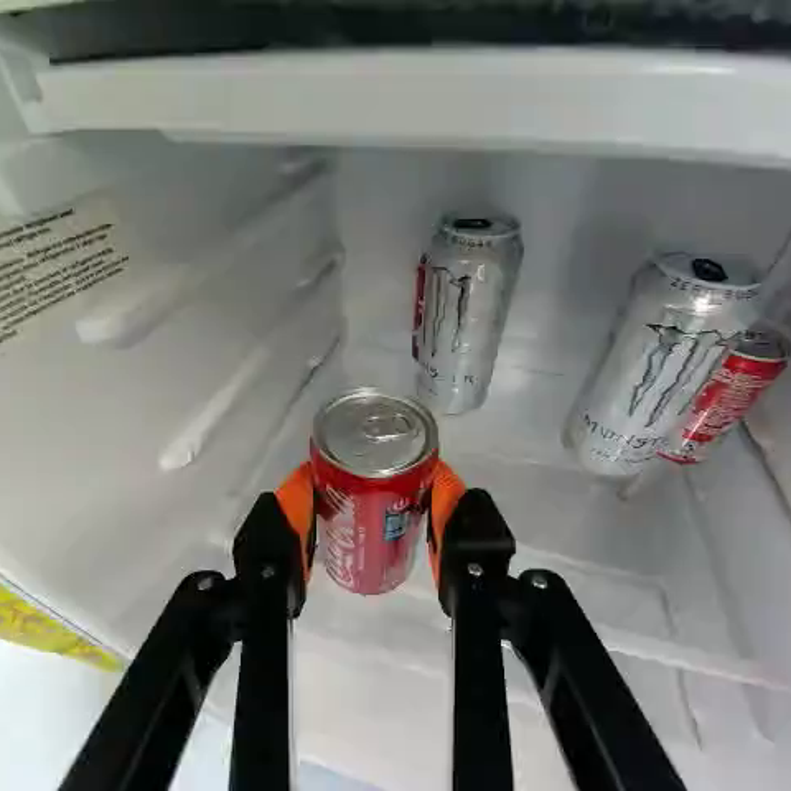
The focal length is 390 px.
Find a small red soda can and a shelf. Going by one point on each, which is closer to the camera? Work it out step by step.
Small red soda can: pixel (373, 496), depth ~ 14.8 cm
Shelf: pixel (600, 602), depth ~ 37.9 cm
Comparison: 14.8 < 37.9
Closer: small red soda can
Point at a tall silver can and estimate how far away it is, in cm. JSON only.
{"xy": [467, 318], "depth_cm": 27.7}
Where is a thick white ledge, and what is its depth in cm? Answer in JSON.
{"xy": [485, 102], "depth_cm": 9.0}
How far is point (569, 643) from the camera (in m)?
0.103
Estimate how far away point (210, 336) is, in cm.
23.1
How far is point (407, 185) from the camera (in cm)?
32.6
